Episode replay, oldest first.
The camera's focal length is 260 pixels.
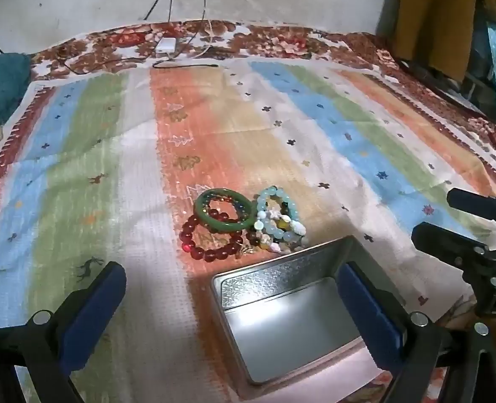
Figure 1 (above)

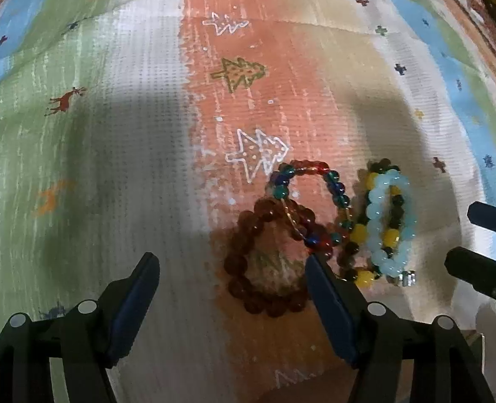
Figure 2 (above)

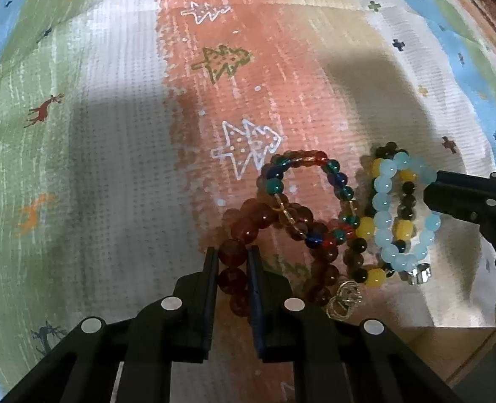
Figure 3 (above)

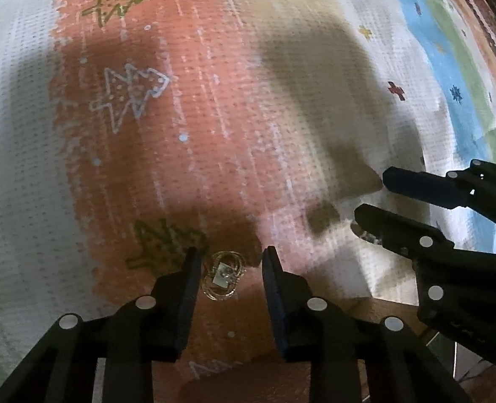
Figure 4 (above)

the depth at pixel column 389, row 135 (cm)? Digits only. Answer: 16.0
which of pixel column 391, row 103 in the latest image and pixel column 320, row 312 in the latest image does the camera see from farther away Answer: pixel column 391, row 103 in the latest image
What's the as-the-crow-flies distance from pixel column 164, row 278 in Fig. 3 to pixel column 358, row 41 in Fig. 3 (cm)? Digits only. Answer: 24.5
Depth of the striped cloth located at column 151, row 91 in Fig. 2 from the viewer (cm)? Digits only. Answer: 16.6
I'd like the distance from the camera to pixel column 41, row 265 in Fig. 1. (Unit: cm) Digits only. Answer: 21.9
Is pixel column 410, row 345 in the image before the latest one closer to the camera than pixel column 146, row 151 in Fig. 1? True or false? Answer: True.
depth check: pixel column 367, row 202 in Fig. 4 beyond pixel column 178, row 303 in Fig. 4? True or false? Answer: True.
